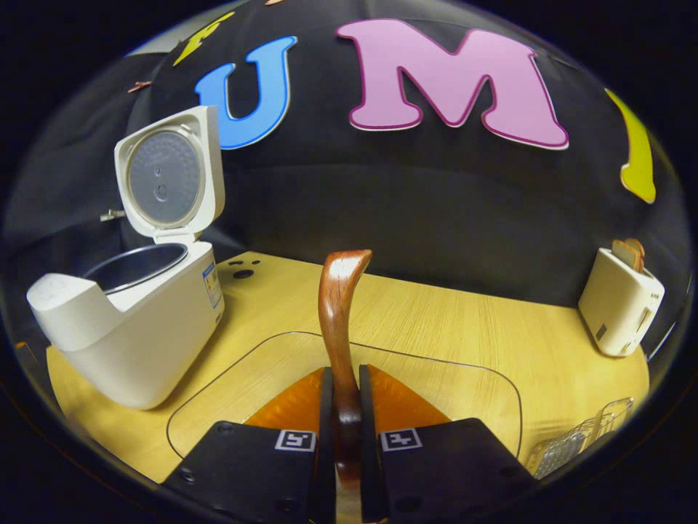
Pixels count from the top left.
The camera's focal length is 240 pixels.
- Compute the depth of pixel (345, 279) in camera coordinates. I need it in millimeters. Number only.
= 113
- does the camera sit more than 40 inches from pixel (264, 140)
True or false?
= False
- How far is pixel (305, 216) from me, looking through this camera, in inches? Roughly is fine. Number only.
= 20
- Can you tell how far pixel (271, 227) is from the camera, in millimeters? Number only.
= 574
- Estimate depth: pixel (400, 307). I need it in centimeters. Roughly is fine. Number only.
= 42
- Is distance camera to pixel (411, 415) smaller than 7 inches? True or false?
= True
